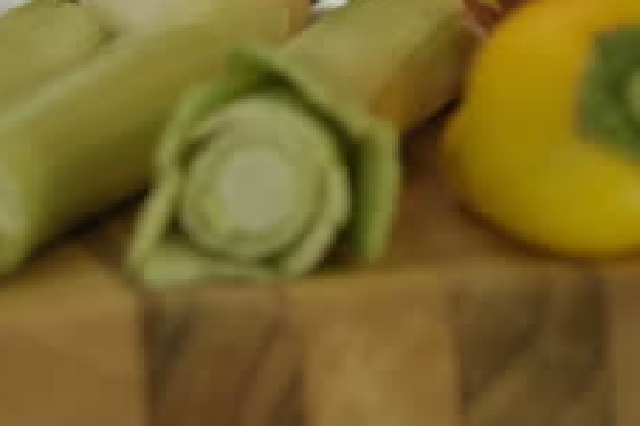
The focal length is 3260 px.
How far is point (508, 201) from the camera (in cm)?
55.8
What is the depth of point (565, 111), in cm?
55.7
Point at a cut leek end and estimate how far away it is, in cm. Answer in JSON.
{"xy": [263, 179], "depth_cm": 54.2}
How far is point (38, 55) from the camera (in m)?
0.62
